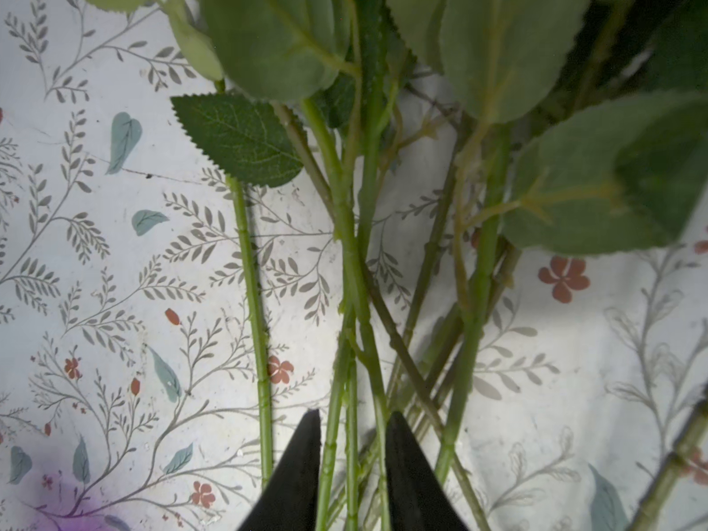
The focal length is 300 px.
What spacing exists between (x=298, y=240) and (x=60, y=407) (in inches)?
7.60

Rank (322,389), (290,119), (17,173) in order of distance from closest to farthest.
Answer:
(290,119)
(322,389)
(17,173)

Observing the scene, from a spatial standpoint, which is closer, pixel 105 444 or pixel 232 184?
pixel 232 184

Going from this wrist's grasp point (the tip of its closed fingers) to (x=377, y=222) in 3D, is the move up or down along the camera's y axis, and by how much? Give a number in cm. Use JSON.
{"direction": "up", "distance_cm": 6.5}

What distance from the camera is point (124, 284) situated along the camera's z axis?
0.162 meters

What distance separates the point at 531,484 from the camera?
12.5 centimetres

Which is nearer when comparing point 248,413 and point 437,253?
point 437,253

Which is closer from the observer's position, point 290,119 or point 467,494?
point 290,119

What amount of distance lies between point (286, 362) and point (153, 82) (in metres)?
0.141

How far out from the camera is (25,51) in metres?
0.156

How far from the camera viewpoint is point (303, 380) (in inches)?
5.66

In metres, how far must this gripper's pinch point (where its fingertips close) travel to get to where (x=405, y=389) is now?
0.041

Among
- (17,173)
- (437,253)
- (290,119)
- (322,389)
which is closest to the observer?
(290,119)

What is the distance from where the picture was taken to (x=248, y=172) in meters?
0.103

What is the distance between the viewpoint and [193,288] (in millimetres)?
152

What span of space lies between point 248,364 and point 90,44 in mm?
170

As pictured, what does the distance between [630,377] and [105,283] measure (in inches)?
9.74

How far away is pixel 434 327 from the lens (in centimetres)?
12.5

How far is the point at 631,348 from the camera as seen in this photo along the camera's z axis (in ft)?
0.357

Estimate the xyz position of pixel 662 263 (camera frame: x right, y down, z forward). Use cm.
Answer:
(10.7, -0.1, 10.3)

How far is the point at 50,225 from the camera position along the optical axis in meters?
0.169

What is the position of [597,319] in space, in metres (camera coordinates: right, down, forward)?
(0.090, 0.019, 0.110)

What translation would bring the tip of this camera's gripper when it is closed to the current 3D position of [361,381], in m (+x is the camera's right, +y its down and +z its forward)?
(0.005, 0.001, 0.040)

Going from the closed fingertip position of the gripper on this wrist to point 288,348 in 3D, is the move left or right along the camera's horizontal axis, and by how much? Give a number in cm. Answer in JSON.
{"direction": "left", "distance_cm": 3.0}

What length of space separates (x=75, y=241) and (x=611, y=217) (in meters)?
0.236

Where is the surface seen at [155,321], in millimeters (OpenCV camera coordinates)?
(-107, 28, 160)

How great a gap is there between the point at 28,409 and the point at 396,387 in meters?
0.244
